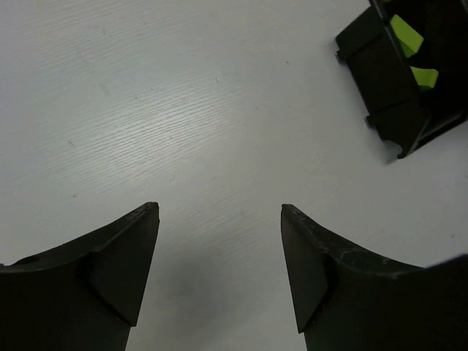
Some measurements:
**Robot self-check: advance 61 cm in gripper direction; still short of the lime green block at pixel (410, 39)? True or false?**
false

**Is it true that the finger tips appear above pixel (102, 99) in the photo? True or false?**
false

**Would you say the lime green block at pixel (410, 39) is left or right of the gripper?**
right

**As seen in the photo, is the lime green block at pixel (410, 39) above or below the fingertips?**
above

